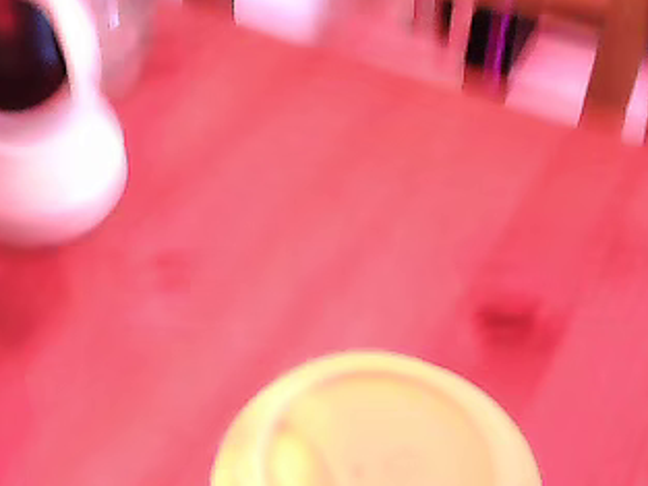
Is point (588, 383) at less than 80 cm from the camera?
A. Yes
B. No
A
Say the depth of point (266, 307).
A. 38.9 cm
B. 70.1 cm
A
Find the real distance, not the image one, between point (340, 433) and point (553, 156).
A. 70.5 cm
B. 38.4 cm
B
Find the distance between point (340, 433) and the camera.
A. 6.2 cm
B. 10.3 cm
B
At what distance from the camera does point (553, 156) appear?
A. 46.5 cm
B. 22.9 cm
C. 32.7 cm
A
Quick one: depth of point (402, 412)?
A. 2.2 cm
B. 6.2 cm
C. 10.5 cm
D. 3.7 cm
C
